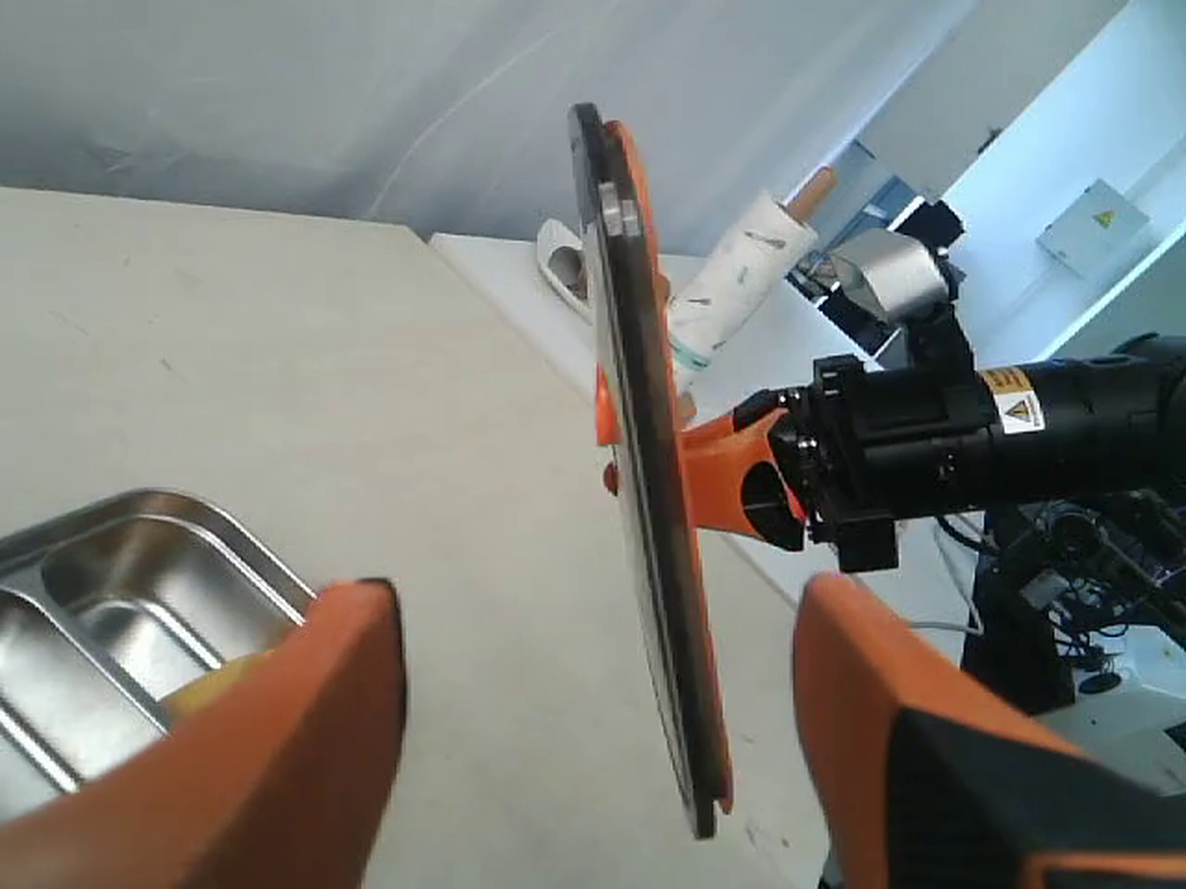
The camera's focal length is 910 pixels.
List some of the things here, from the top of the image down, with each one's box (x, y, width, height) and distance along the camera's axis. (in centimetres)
1. paper towel roll: [667, 193, 150, 198]; 105.2 cm
2. metal tray: [0, 489, 313, 333]; 42.8 cm

